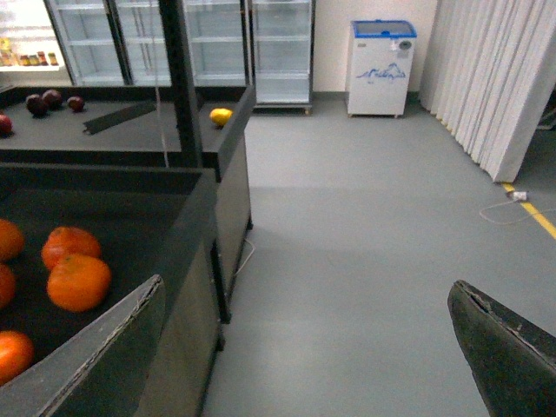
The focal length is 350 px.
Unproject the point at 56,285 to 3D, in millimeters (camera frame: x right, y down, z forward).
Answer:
(-369, 121, 570)

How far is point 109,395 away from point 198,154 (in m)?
0.88

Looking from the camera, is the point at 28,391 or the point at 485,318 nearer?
the point at 28,391

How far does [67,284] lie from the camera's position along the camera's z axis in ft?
1.88

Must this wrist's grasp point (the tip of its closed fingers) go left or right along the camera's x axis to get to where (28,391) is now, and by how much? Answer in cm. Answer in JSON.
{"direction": "left", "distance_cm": 5.2}

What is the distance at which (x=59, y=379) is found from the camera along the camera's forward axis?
0.205 ft

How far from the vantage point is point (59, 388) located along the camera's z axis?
0.06m

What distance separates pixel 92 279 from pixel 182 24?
59.1cm

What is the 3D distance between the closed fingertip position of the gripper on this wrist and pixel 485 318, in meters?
0.05

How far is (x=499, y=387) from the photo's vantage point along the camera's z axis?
8.1 cm

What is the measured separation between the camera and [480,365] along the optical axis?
0.09 metres

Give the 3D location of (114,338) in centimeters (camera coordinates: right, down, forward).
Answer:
(-3.5, 2.7, 7.4)

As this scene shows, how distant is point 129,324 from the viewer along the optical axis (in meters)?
0.08

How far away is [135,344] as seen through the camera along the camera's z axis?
0.270ft

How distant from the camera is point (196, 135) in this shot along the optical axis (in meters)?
0.90

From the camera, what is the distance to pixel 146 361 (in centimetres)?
8.8

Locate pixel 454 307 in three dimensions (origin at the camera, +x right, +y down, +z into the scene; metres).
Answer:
(0.050, 0.027, 0.098)

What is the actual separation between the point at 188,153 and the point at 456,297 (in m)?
0.88
